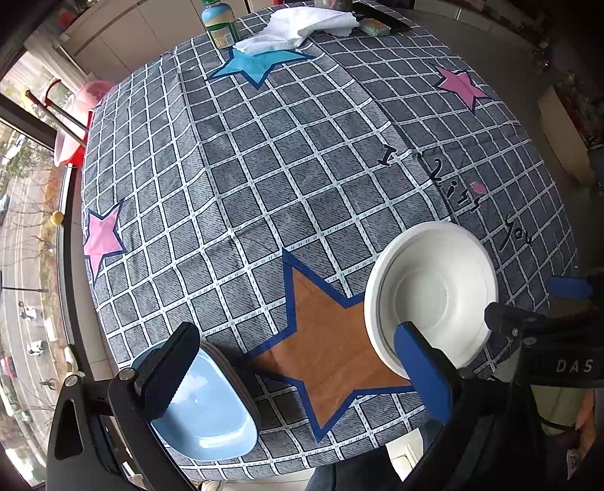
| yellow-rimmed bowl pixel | not in this picture |
